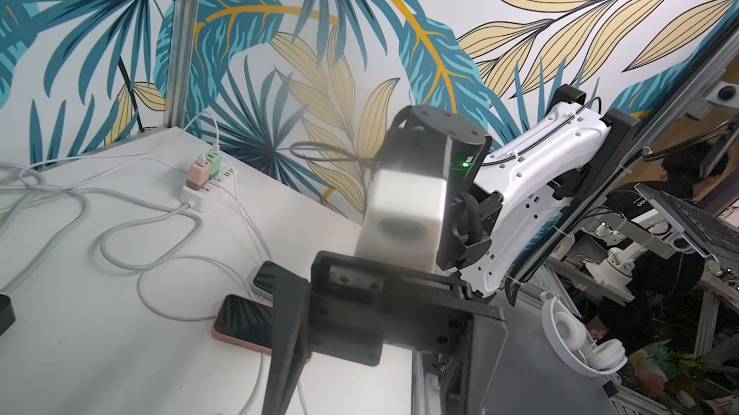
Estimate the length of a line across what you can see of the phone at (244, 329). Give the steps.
Actual span ≈ 6.9 cm
Edges: (240, 345), (253, 301)
Apparent span = √((253 - 240)² + (345 - 301)²) = 46 px
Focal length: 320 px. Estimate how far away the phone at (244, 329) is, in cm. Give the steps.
Distance from the camera = focal length · actual span / apparent span = 320 · 6.9 / 46 = 48.0 cm
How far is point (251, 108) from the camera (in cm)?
82.3
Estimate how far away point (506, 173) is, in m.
0.334
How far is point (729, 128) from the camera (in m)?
0.624
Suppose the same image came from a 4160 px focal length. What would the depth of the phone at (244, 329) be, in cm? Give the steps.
Distance from the camera = focal length · actual span / apparent span = 4160 · 6.9 / 46 = 624.0 cm
